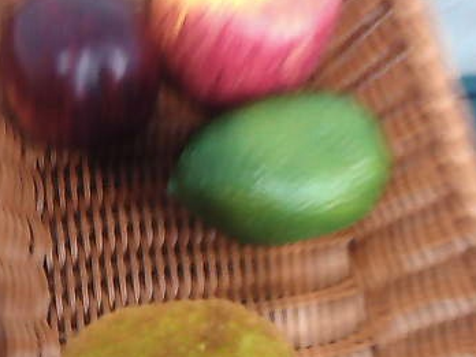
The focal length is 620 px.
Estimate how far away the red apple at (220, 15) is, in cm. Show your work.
Physical size ≈ 6.8 cm
Endpoints: (151, 15), (338, 15)
Apparent size = 338 - 151 = 187 px
Distance from the camera = focal length · physical size / apparent size = 620 · 6.8 / 187 = 22.5 cm
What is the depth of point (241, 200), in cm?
22.0
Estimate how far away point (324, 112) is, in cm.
22.4
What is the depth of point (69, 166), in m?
0.259
